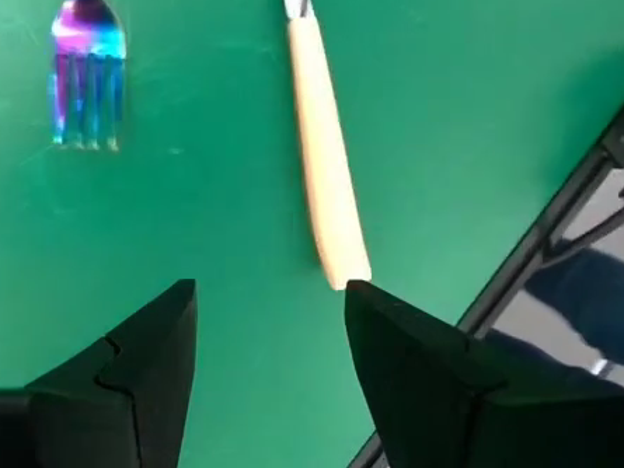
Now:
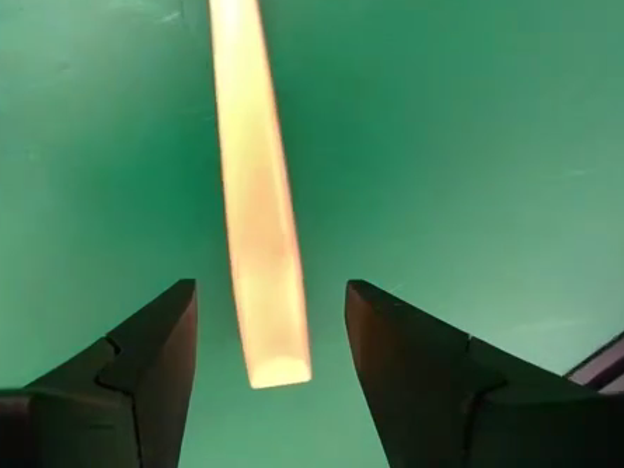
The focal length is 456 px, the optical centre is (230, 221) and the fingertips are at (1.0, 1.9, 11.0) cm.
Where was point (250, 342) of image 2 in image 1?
[327, 255]
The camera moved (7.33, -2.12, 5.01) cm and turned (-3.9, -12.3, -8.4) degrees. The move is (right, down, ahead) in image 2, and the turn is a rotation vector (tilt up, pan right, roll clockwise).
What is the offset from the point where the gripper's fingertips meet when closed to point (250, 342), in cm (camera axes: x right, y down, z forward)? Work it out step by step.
Same point in image 1: (327, 255)
Lens distortion: small
Corrected for the turn = (327, 255) rotated by (3.9, 12.3, 8.4) degrees = (431, 247)
Parallax in x = 431 - 250 = 181 px
Pixels from centre = 431 - 230 = 201 px
Depth = (focal length · move right - pixels from centre · move ahead) / parallax = (456 · 7.33 - 201 · 5.01) / 181 = (3342.48 - 1007.01) / 181 = 2335.47 / 181 = 12.9 cm
Right of the camera = (x - centre x) · depth / focal length = (250 - 230) · 12.9 / 456 = 0.6 cm
Down from the camera = (y - centre y) · depth / focal length = (342 - 221) · 12.9 / 456 = 3.4 cm
Offset = (right, down, depth) - fingertips = (0.6, 3.4, 12.9) - (1.0, 1.9, 11.0) = (-0.4, 1.5, 1.9) cm
Between the fingers? no
